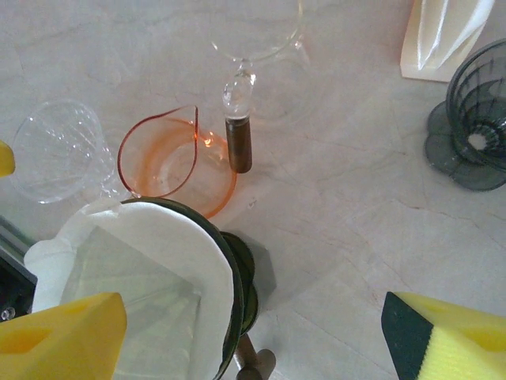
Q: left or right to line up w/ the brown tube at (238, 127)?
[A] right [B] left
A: [B]
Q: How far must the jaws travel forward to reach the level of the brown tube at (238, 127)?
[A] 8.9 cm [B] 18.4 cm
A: [B]
